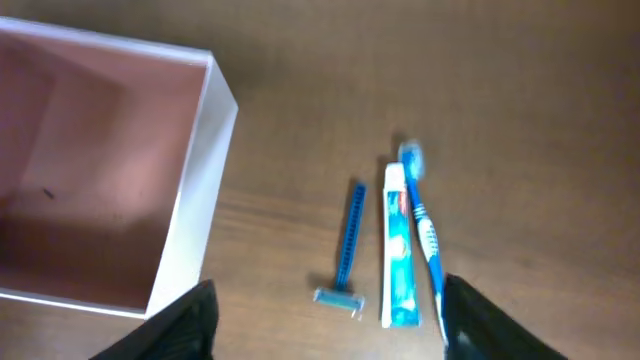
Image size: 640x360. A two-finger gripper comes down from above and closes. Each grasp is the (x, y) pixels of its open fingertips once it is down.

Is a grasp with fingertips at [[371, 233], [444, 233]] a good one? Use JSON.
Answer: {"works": true}

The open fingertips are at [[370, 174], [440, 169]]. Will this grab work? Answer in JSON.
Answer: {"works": false, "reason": "off_balance"}

